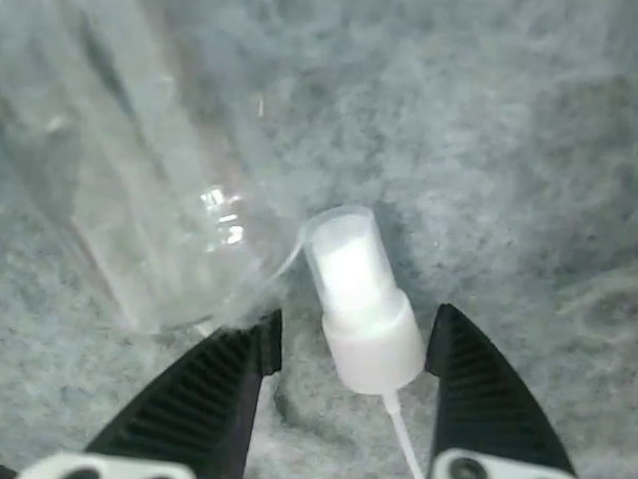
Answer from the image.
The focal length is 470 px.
* **pixel 300,202 depth:** 11.3 cm
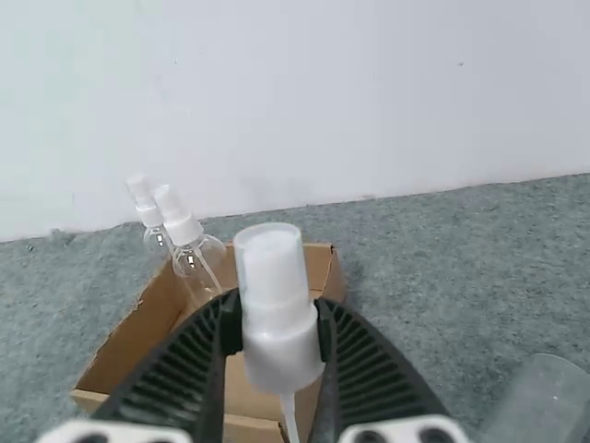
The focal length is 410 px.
* **the white wall at 368,93 depth:** 51.6 cm
